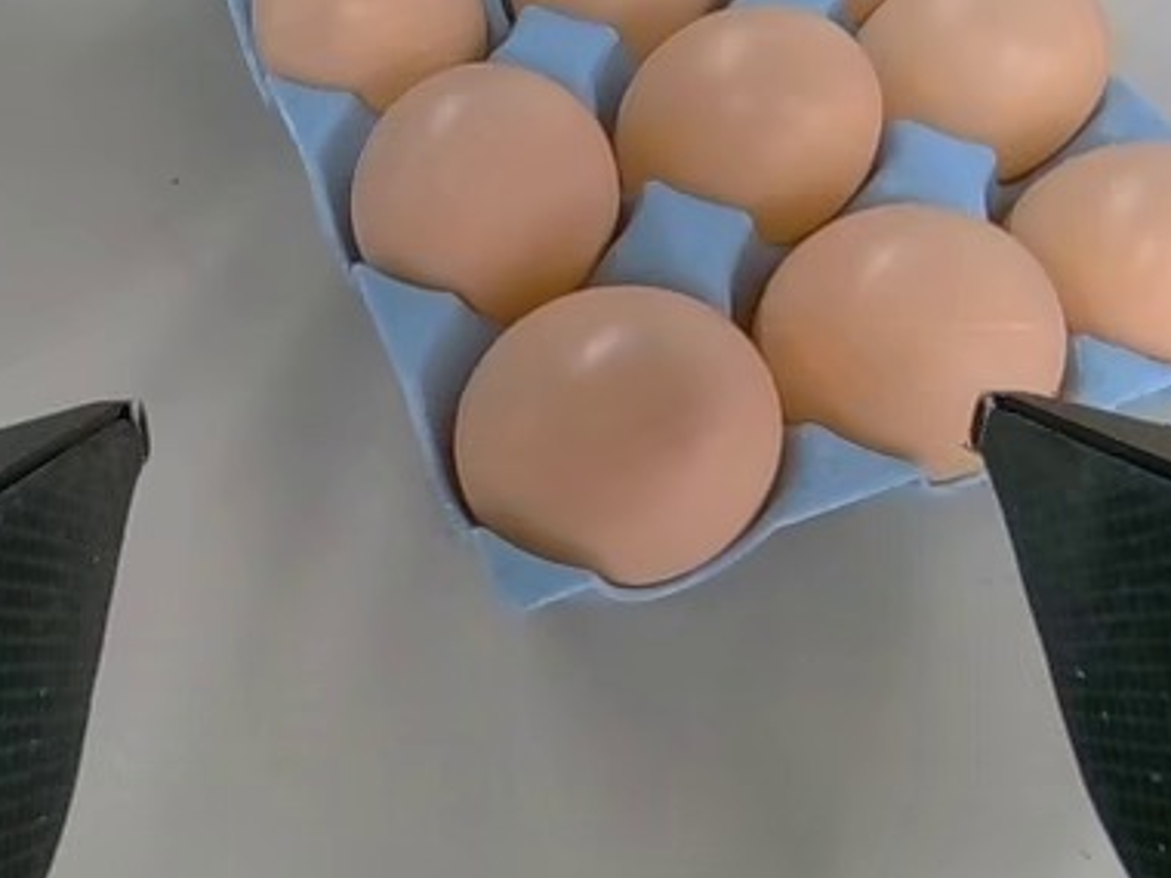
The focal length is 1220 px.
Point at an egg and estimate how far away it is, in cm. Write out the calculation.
Location: (617, 420)
Endpoints: (473, 375), (771, 484)
Size in the image = √((771 - 473)² + (484 - 375)²) = 317 px
Real size ≈ 4.2 cm
Depth = focal length · real size / size in the image = 1220 · 4.2 / 317 = 16.2 cm
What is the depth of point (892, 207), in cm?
18.2
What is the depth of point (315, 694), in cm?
16.7
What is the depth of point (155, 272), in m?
0.225
